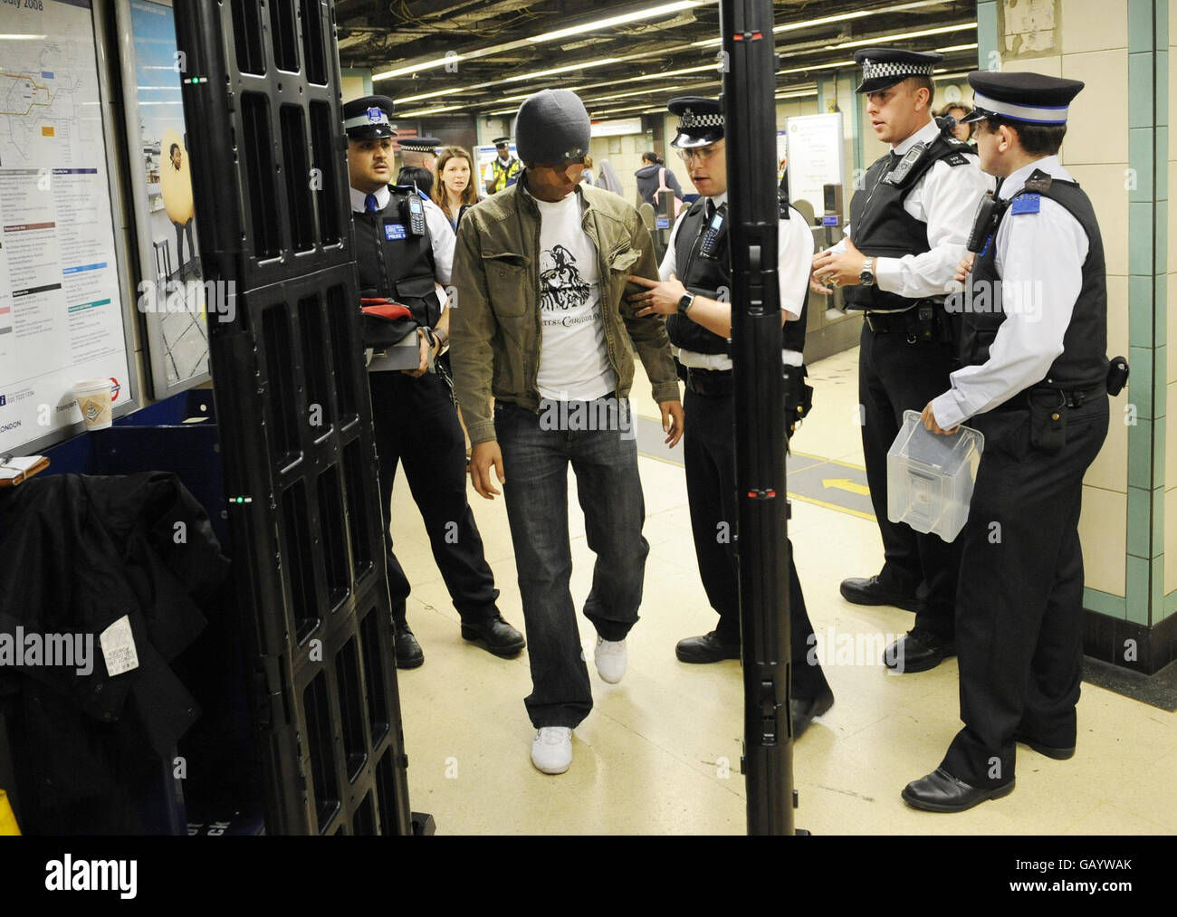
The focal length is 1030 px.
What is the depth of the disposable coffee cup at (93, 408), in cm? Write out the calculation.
Edge pixels: (93, 379), (93, 430)
Real size: about 12.7 cm
Apparent size = 430 - 379 = 51 px
Depth = focal length * real size / apparent size = 1030 * 12.7 / 51 = 256.5 cm
